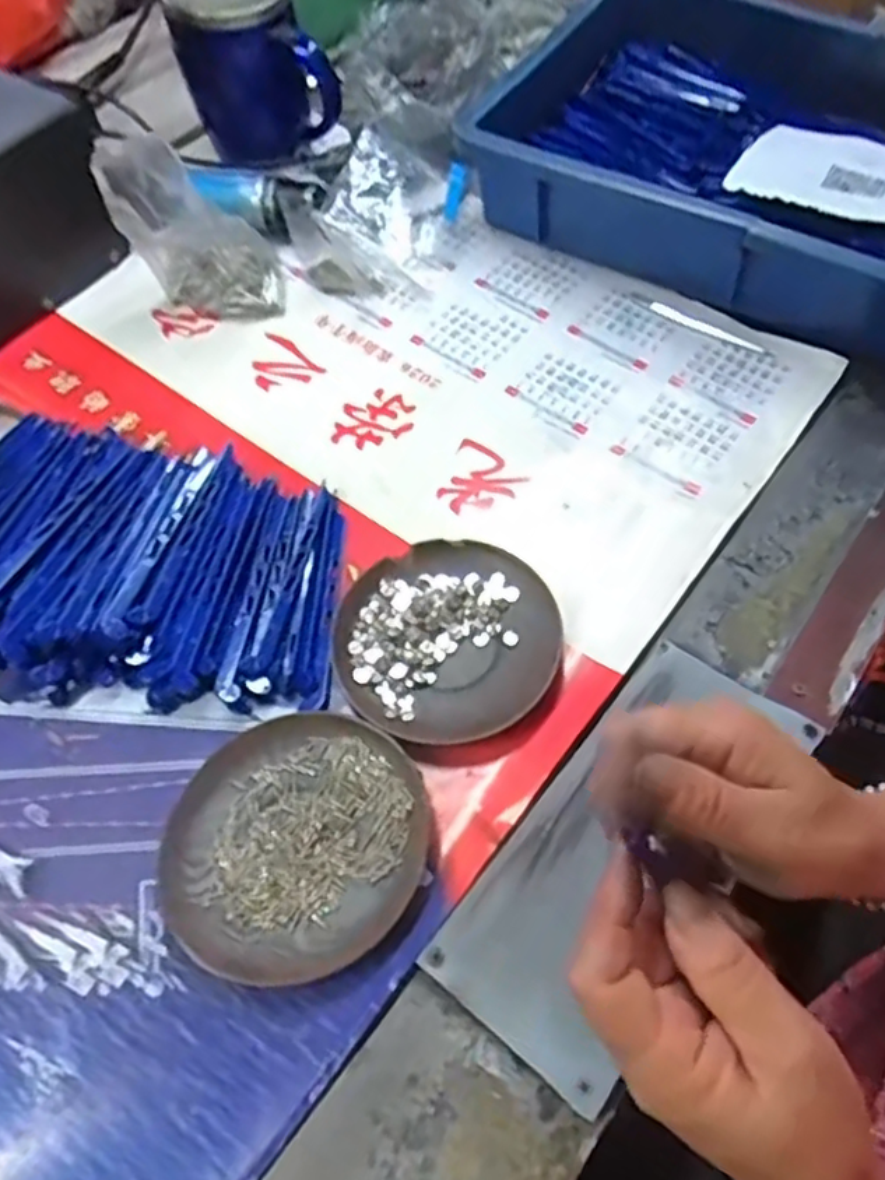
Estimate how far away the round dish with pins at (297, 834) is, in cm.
36.8
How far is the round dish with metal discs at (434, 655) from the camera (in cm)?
42.2
